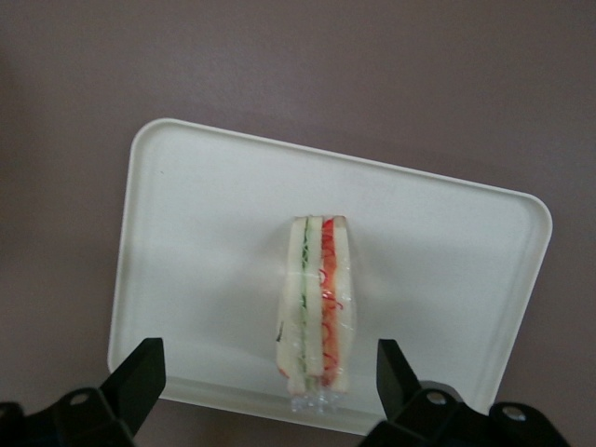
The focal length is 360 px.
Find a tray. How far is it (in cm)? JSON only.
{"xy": [196, 241], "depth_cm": 33.6}
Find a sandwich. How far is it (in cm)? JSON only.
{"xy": [318, 307], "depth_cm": 27.4}
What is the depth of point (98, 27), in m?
0.30
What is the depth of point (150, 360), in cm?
13.5
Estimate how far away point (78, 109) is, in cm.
31.6
